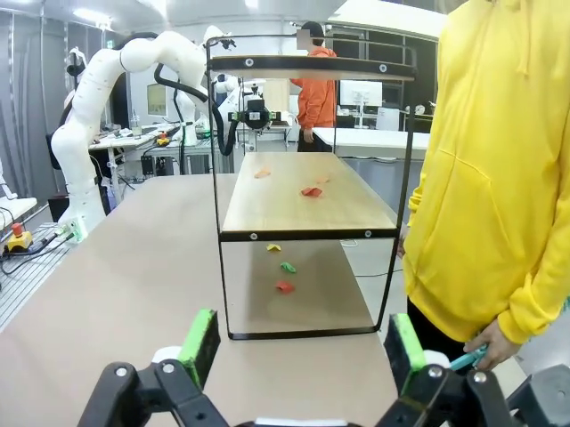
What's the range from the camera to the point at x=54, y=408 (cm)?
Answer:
29.1 cm, roughly.
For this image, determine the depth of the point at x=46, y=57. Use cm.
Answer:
About 254.6 cm.
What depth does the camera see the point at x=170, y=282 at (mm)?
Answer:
It's 549 mm away.
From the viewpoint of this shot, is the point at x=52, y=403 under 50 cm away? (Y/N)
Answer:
Y.
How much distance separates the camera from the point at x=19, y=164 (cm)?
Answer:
238.9 cm.
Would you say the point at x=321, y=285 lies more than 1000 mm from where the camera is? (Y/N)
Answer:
N.
